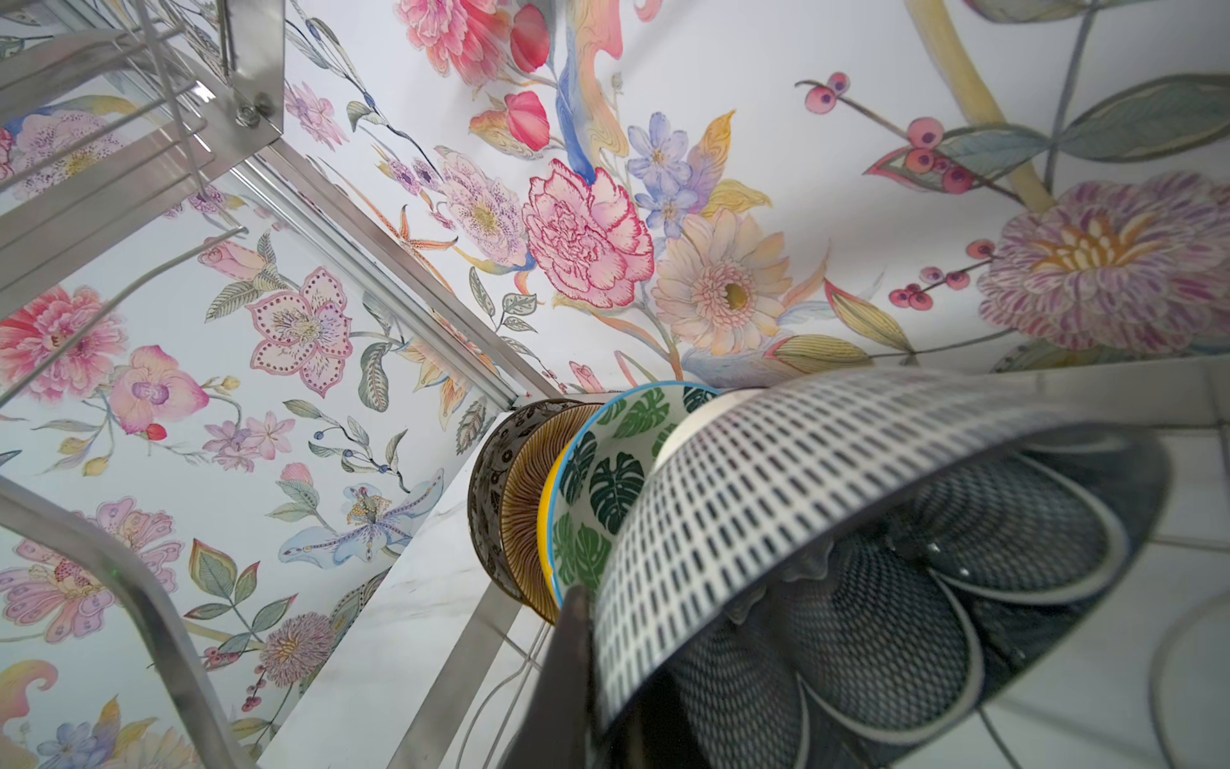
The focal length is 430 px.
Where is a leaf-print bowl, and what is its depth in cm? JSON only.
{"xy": [612, 450], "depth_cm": 20.2}
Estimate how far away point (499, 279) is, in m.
0.50
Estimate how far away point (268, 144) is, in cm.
24.1
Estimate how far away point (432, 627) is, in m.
0.45
